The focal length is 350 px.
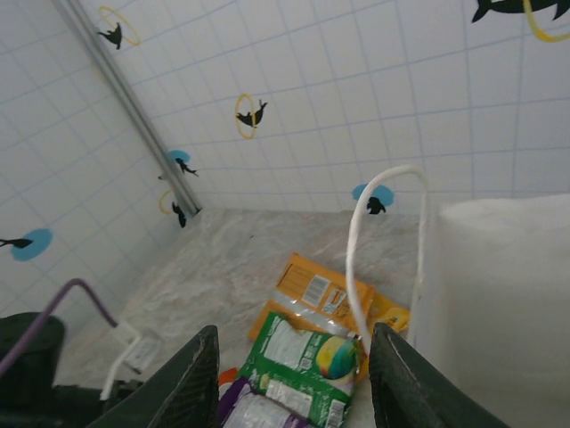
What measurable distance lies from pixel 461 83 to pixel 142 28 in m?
0.636

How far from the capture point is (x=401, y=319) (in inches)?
18.35

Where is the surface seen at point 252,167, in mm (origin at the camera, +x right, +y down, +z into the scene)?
(-87, -114, 843)

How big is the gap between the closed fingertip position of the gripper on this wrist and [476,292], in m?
0.252

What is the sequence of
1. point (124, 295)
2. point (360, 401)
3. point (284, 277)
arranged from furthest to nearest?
point (124, 295)
point (284, 277)
point (360, 401)

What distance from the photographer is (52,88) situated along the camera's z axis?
752 mm

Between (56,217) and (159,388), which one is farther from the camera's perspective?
(56,217)

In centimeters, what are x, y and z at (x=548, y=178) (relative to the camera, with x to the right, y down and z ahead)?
(40.4, -5.6, 53.5)

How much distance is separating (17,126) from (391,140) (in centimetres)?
74.5

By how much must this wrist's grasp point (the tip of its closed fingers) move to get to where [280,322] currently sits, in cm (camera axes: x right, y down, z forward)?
(-1.4, 11.7, 39.7)

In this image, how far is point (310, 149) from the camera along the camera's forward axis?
0.724m

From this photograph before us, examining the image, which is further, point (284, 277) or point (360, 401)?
point (284, 277)

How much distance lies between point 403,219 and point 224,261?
386 mm

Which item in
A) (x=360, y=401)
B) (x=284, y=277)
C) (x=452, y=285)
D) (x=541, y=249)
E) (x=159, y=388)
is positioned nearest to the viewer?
(x=159, y=388)

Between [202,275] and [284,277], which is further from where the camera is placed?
[202,275]

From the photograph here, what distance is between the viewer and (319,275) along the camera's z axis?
0.533 meters

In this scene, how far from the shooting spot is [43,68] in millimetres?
737

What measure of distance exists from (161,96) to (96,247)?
39.9 centimetres

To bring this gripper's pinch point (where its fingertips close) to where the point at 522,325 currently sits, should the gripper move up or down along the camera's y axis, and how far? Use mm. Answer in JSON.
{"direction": "down", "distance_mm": 62}

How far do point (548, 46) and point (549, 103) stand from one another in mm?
77

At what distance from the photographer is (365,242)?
2.158ft

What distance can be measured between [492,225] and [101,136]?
86.9cm

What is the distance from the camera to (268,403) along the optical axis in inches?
16.43

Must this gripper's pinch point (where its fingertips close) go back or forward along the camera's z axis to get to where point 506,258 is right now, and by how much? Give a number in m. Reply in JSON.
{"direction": "forward", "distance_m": 0.167}

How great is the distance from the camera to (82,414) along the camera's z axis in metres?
0.343

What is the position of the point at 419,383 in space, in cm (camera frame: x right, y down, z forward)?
(2.4, 3.0, 6.2)

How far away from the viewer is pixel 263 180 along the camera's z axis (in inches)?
33.72
